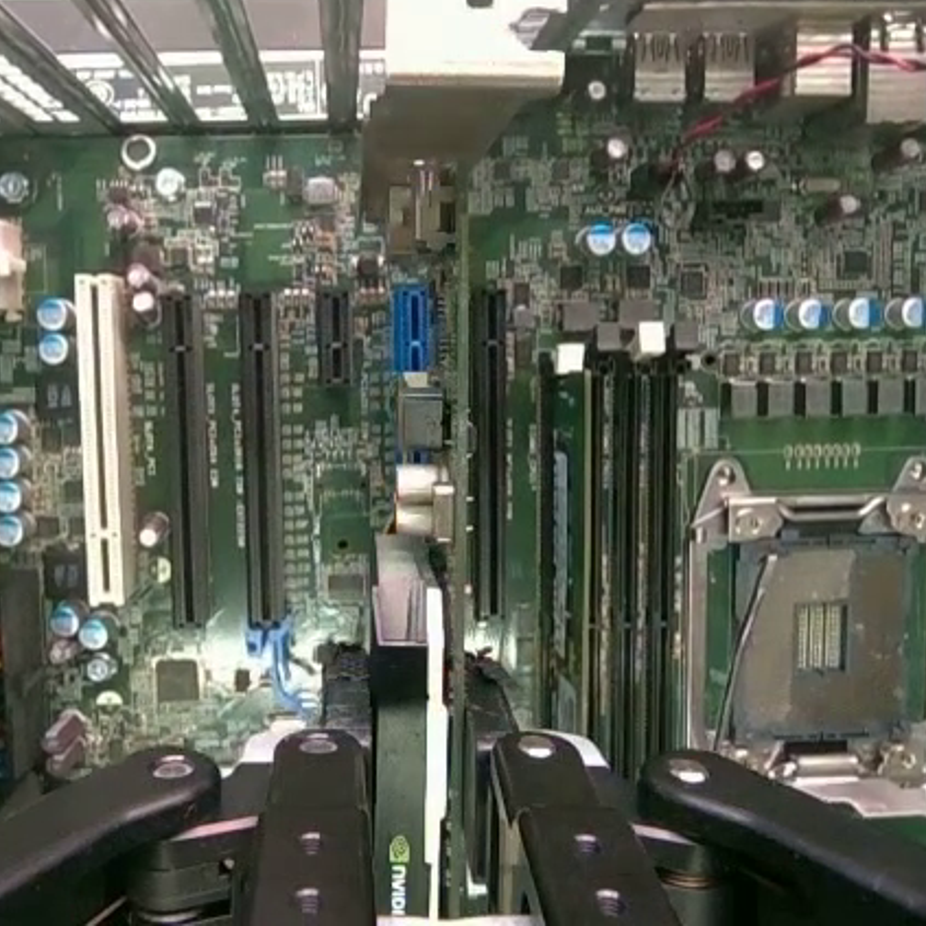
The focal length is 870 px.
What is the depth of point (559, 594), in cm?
24.0
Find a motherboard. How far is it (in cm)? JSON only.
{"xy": [239, 228], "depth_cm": 23.2}
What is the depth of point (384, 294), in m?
0.234
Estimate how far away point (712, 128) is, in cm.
23.0
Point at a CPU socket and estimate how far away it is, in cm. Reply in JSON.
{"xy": [824, 631], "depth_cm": 24.4}
